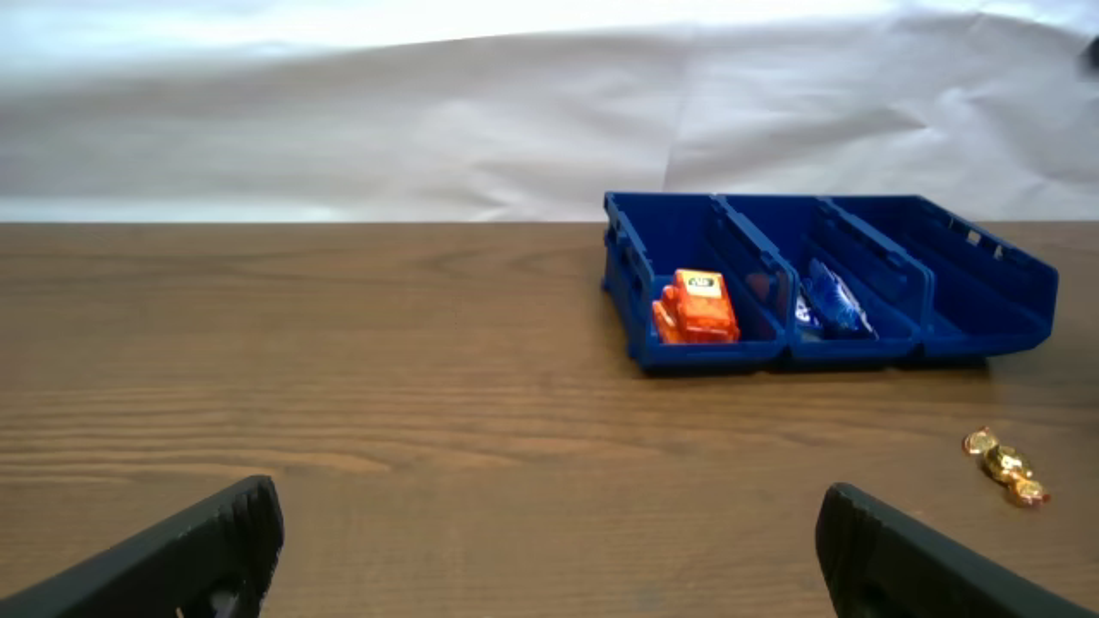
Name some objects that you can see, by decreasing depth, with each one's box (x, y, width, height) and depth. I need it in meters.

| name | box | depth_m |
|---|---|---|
| blue wrapped candy | [795, 288, 29, 52] | 0.419 |
| orange snack packet | [653, 300, 30, 43] | 0.417 |
| blue wrapped candy | [804, 258, 73, 80] | 0.407 |
| orange snack packet | [673, 270, 67, 73] | 0.393 |
| blue plastic bin | [603, 192, 455, 177] | 0.375 |
| gold wrapped candy | [963, 426, 86, 80] | 0.327 |

